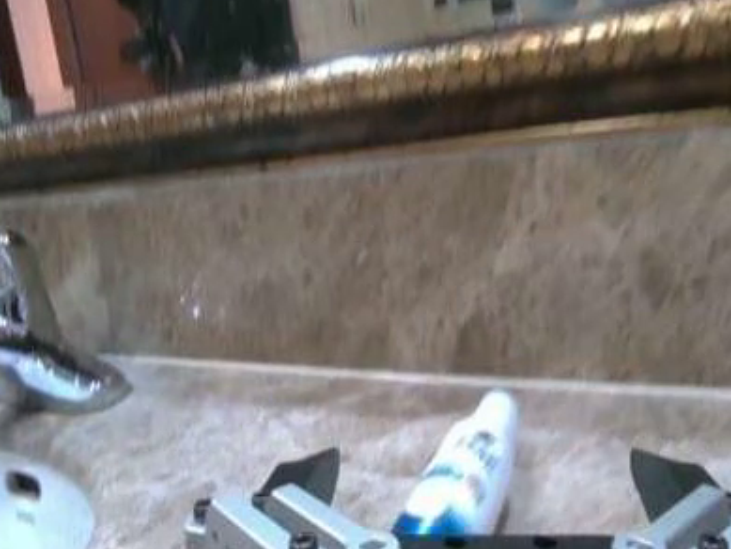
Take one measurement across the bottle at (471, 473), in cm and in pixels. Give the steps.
Physical size ≈ 3.8 cm
Opposite edges: (434, 453), (508, 494)
Size in the image = √((508 - 434)² + (494 - 453)²) = 85 px
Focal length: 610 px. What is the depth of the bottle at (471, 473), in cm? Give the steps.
Depth = focal length · physical size / size in the image = 610 · 3.8 / 85 = 27.3 cm
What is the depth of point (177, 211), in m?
0.522
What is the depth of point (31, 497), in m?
0.500
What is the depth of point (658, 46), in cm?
34.1
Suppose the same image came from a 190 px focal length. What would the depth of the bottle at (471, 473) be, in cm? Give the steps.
Depth = focal length · physical size / size in the image = 190 · 3.8 / 85 = 8.5 cm
